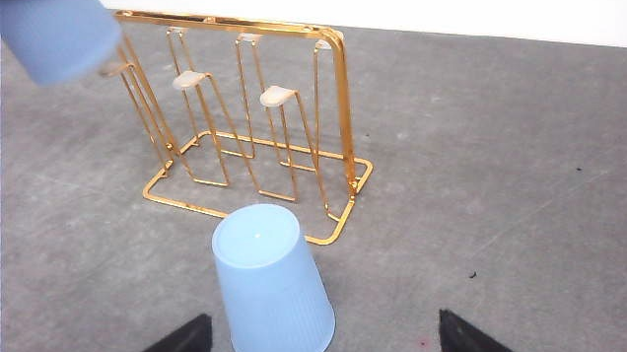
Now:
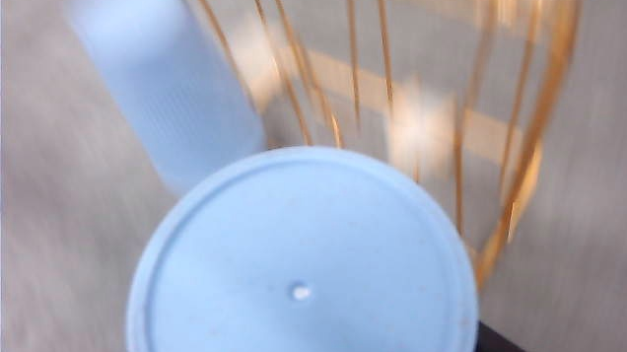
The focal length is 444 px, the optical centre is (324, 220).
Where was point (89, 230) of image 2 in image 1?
[41, 247]
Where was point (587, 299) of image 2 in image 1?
[408, 222]
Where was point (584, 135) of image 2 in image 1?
[395, 144]
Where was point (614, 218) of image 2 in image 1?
[418, 180]
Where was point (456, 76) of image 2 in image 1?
[315, 125]
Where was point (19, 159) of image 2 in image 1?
out of view
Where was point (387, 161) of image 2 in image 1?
[275, 173]
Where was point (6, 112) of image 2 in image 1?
out of view
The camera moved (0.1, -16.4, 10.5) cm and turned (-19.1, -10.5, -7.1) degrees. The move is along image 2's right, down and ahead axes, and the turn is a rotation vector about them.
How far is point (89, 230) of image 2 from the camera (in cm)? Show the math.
Match in image 1: (41, 247)
Lens distortion: small
With the camera's turn undone = (41, 247) rotated by (19.1, 10.5, 7.1) degrees = (143, 71)
Disparity in y = 71 − 230 = -159 px
Pixels from centre = 71 − 220 = -149 px
Depth = (focal length × move down − pixels from centre × move ahead) ÷ disparity = (444 × (-16.4) − (-149) × 10.5) ÷ (-159) = (-7281.6 − (-1564.5)) ÷ (-159) = -5717.1 ÷ (-159) = 36.0 cm
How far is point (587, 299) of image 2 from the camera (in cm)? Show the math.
Match in image 1: (408, 222)
Lens distortion: small
With the camera's turn undone = (408, 222) rotated by (19.1, 10.5, 7.1) degrees = (513, 82)
Disparity in y = 82 − 299 = -217 px
Pixels from centre = 82 − 220 = -138 px
Depth = (focal length × move down − pixels from centre × move ahead) ÷ disparity = (444 × (-16.4) − (-138) × 10.5) ÷ (-217) = (-7281.6 − (-1449)) ÷ (-217) = -5832.6 ÷ (-217) = 26.9 cm
